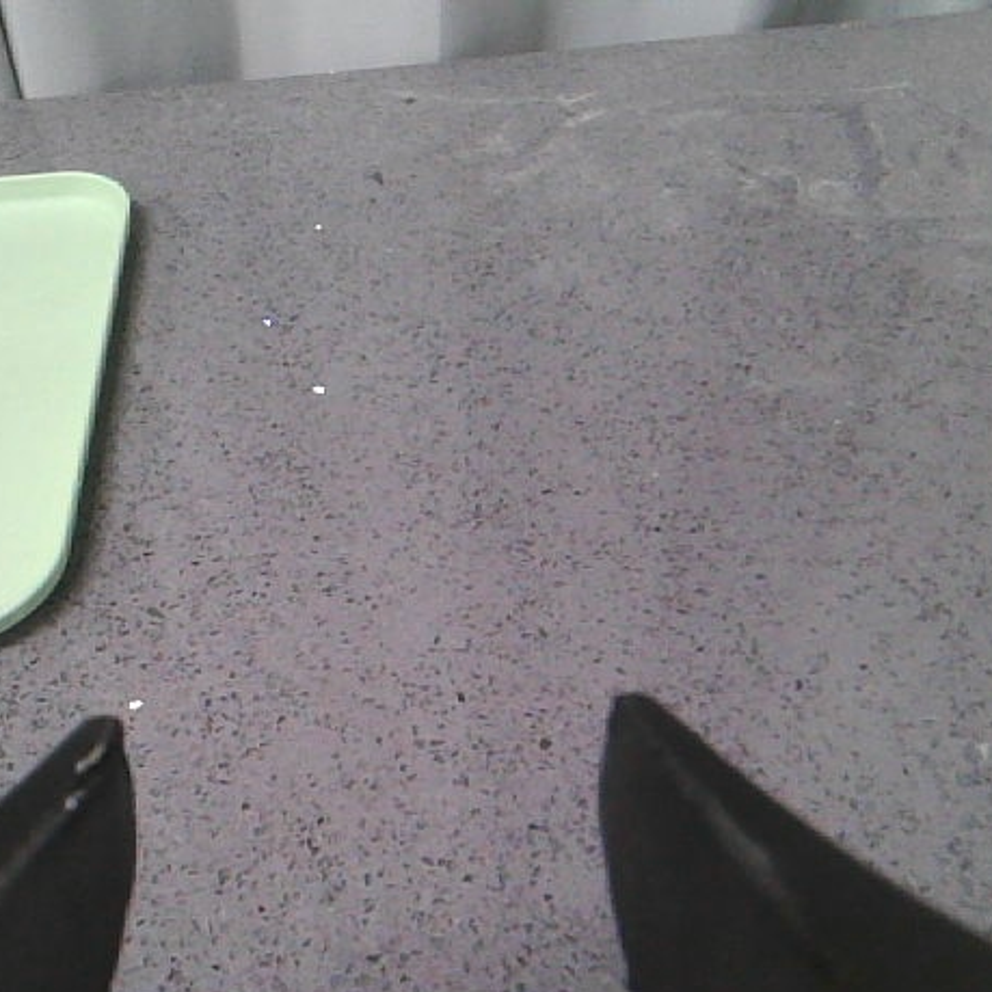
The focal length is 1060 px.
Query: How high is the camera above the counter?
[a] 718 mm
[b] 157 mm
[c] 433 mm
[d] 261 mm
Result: d
